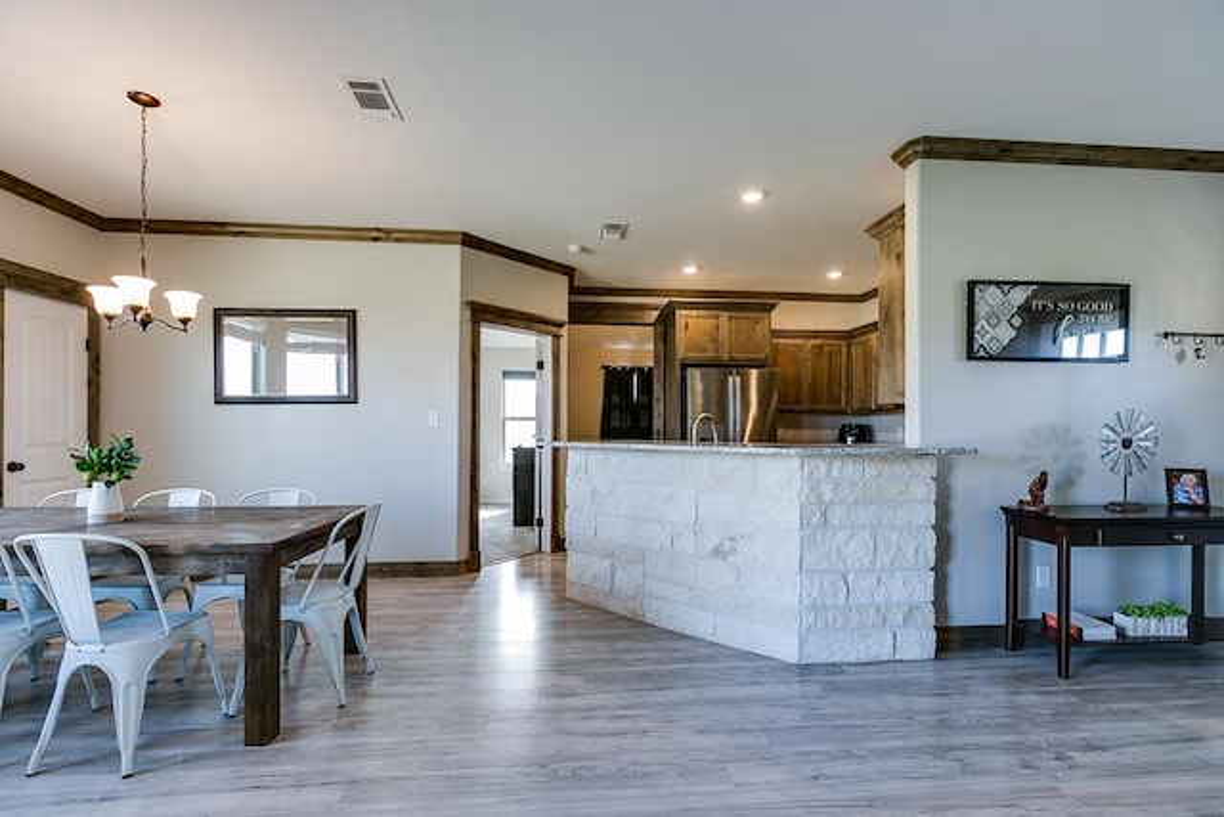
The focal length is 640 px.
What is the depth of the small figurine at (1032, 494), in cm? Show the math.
Edge pixels: (1041, 470), (1041, 511)
Real size ≈ 20.6 cm
Size in pixels = 511 - 470 = 41 px
Distance from the camera = focal length * real size / size in pixels = 640 * 20.6 / 41 = 321.6 cm
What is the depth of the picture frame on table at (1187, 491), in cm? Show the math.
Edge pixels: (1165, 488), (1209, 488)
Real size ≈ 22.0 cm
Size in pixels = 1209 - 1165 = 44 px
Distance from the camera = focal length * real size / size in pixels = 640 * 22.0 / 44 = 320.0 cm
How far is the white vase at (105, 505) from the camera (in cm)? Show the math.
Edge pixels: (104, 482), (104, 523)
Real size ≈ 18.3 cm
Size in pixels = 523 - 482 = 41 px
Distance from the camera = focal length * real size / size in pixels = 640 * 18.3 / 41 = 285.7 cm
